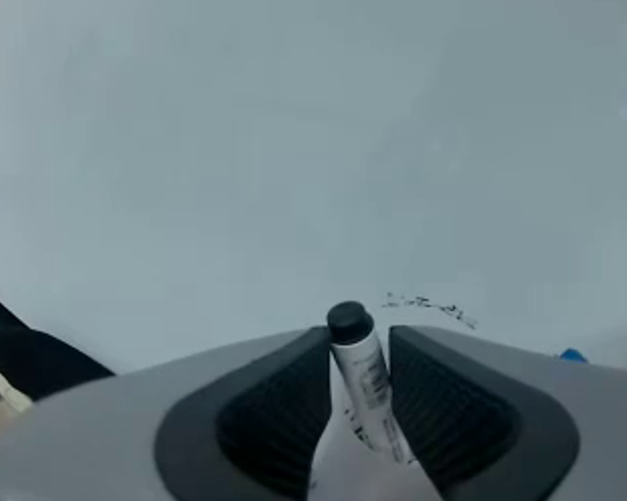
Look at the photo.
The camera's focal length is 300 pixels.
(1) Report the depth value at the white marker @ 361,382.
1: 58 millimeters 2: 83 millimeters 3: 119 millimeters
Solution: 3
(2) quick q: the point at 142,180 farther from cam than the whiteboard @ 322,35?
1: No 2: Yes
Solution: 2
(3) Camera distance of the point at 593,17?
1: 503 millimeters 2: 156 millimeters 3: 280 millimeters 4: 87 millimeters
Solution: 4
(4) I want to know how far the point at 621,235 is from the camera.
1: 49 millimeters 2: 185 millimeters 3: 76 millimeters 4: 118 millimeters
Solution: 4
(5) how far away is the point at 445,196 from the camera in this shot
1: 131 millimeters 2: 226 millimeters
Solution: 1
